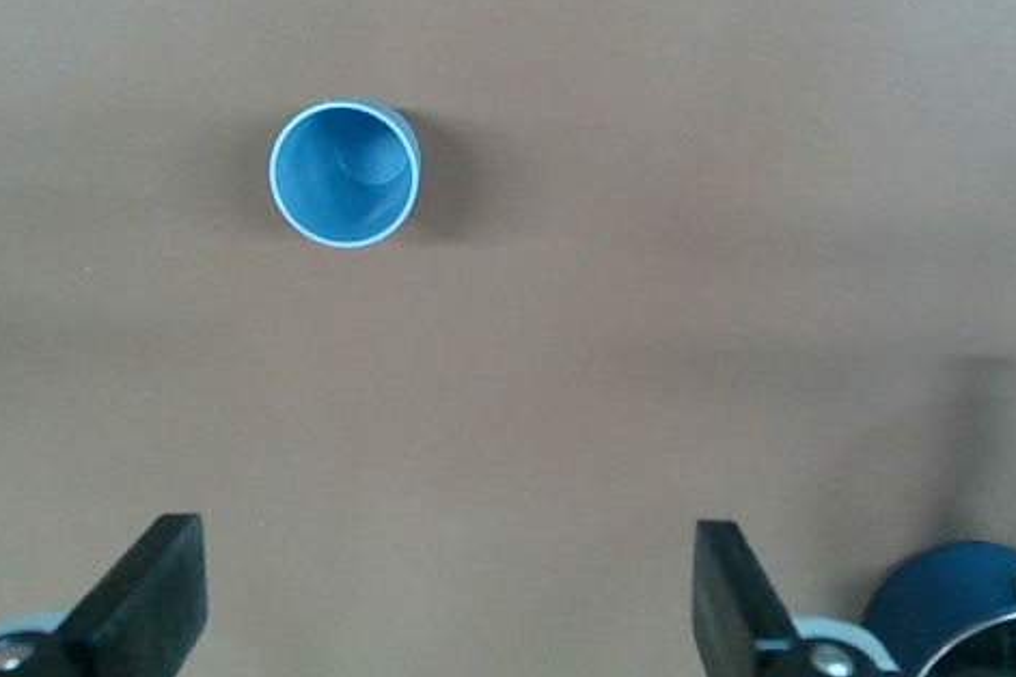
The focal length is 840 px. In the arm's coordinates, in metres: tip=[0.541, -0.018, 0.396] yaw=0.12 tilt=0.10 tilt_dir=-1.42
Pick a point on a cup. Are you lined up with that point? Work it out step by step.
Cup: pixel (346, 158)
Spot straight below the gripper: (488, 197)
Error right in the image ≈ -0.091 m
Error up in the image ≈ 0.028 m
Image right, in the arm's axes = (cos(yaw), sin(yaw)) = (cos(0.12), sin(0.12)) = (0.993, 0.120)
Image up, in the arm's axes = (-sin(yaw), cos(yaw)) = (-0.120, 0.993)
Move = error right × image right + error up × image up = -0.091 × (0.993, 0.120) + 0.028 × (-0.120, 0.993) = (-0.094, 0.017) m
New position = tip + move = (0.541, -0.018) + (-0.094, 0.017) = (0.447, -0.001) m
Length of the move = √((-0.094)² + 0.017²) = 0.096 m
Lined up (within 0.02 m)? 0.096 ≥ 0.02, so no
